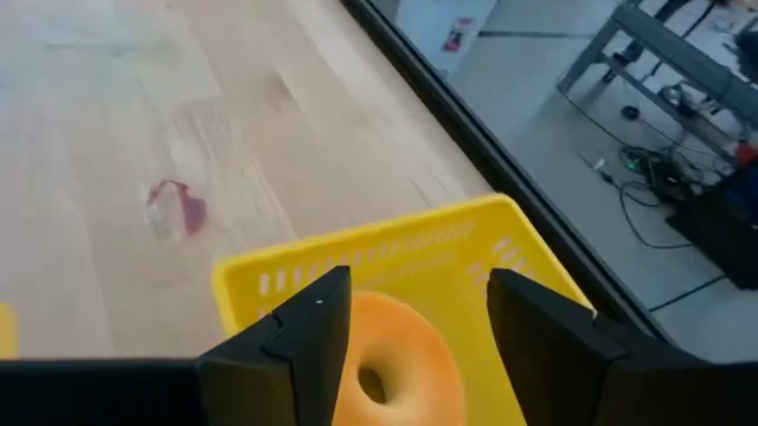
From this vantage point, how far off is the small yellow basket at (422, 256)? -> 203 millimeters
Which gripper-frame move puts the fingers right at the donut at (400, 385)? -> left by 2 millimeters, down by 69 millimeters, forward by 31 millimeters
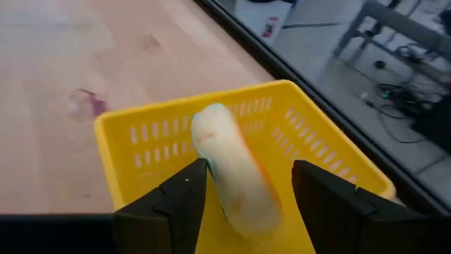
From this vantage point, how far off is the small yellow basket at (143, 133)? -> 148 millimeters
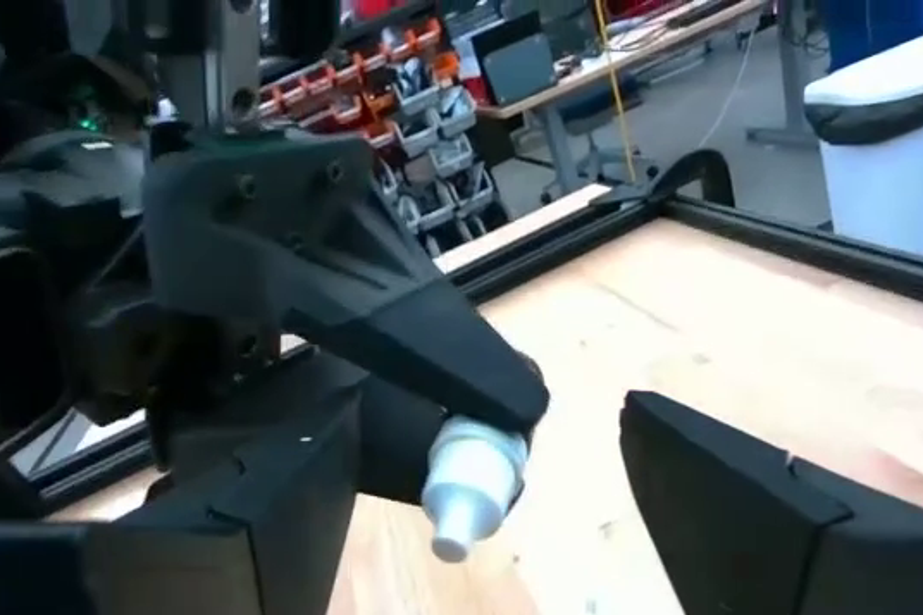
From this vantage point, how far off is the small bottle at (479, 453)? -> 99 millimeters
